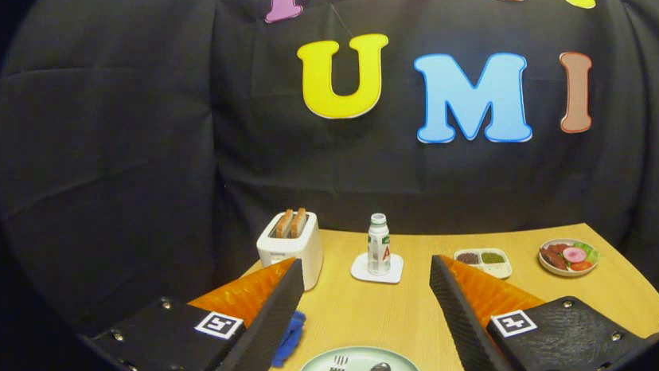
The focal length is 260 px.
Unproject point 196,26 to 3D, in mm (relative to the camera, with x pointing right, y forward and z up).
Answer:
(-574, 758, 692)

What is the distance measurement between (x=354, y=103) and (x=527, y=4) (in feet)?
2.500

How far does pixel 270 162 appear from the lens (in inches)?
36.60

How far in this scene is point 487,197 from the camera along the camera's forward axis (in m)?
0.727

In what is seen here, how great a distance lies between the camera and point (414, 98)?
2.321 ft

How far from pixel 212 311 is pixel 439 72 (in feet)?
2.642

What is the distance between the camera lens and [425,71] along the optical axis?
2.185 ft

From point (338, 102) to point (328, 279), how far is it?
60.0cm

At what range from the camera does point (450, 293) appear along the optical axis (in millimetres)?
107

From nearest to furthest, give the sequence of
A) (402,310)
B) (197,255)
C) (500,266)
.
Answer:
(402,310)
(500,266)
(197,255)

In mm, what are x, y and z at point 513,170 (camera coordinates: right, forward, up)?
(573, 671, 40)

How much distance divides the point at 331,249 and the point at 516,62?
0.895 meters

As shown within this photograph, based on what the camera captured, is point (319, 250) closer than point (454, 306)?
No

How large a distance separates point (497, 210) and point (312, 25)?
972 mm

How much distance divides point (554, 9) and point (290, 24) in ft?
3.242

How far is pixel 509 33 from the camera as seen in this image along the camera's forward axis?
536mm

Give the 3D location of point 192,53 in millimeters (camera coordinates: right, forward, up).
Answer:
(-563, 787, 552)

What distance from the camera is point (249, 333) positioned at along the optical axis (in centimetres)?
8.0

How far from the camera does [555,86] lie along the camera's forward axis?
533 millimetres

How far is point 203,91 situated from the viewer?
89.8 cm

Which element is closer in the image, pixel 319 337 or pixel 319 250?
pixel 319 337

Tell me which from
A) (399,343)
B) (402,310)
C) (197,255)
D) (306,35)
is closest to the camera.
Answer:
(399,343)

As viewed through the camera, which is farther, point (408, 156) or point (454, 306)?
point (408, 156)
